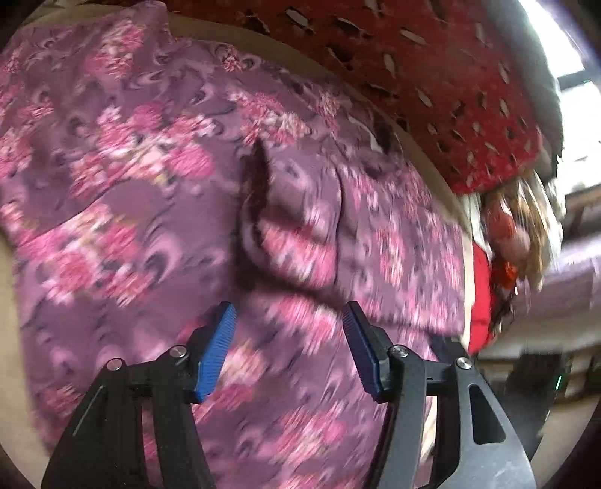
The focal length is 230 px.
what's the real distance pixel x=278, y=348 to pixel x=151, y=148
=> About 15.1 cm.
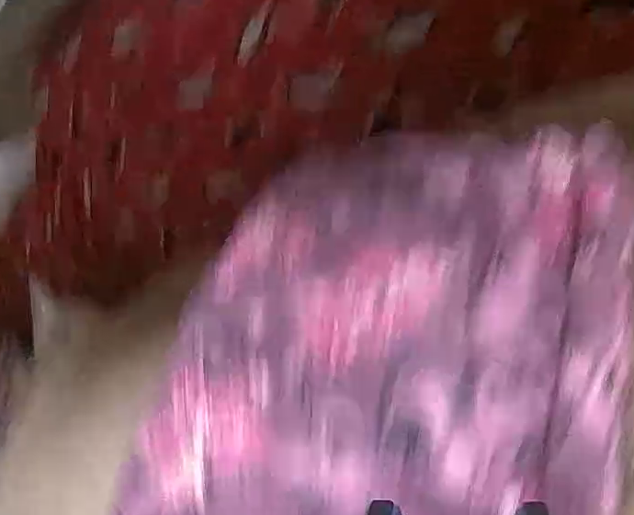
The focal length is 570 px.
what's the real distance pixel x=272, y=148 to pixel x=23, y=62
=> About 31.1 cm.
